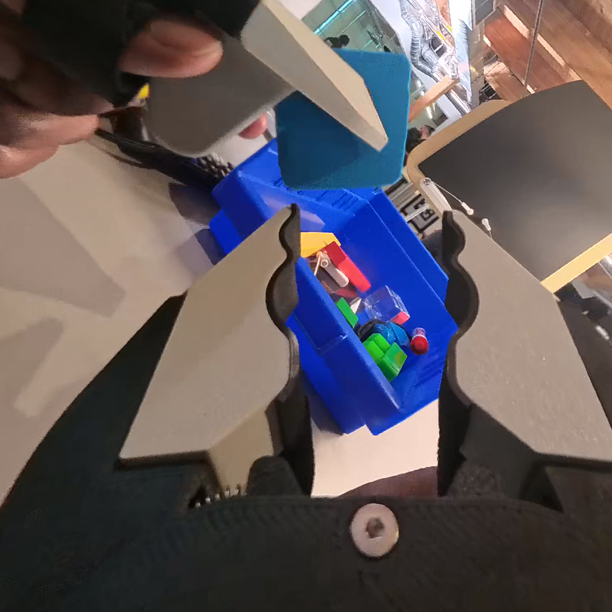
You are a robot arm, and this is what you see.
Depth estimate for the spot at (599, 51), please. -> Roughly 349.3 centimeters.
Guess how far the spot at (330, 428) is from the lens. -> Roughly 29.3 centimeters.
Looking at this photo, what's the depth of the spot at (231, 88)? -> Roughly 12.6 centimeters.
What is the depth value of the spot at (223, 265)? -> Roughly 10.7 centimeters.
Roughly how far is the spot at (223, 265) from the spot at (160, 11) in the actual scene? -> Roughly 6.8 centimeters.
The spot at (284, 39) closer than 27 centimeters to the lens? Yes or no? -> Yes.
